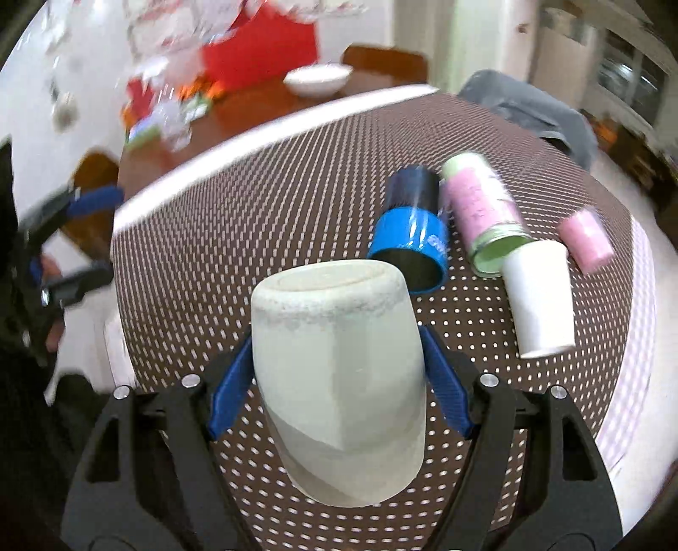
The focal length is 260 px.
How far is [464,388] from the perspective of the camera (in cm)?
7.0

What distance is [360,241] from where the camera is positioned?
26.4 cm

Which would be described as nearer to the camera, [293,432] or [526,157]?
[293,432]

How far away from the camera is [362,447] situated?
0.256 ft

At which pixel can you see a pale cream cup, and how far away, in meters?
[339,373], 0.078 meters

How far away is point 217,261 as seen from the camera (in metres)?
0.26

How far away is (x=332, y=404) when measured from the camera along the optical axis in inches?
3.05

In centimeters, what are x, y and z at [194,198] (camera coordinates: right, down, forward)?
(-20.9, -9.2, 32.6)

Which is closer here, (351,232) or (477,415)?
(477,415)

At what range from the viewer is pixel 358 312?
0.08m

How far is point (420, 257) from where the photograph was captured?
18.5cm

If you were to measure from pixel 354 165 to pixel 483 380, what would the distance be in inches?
12.88

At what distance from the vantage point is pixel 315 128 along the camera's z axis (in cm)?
42.5

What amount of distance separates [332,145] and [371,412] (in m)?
0.39

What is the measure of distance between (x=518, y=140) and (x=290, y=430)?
61.1 centimetres

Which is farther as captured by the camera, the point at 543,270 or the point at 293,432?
the point at 543,270

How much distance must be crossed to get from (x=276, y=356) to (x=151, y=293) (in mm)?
240

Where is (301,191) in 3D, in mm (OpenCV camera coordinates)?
(-48, -88, 316)
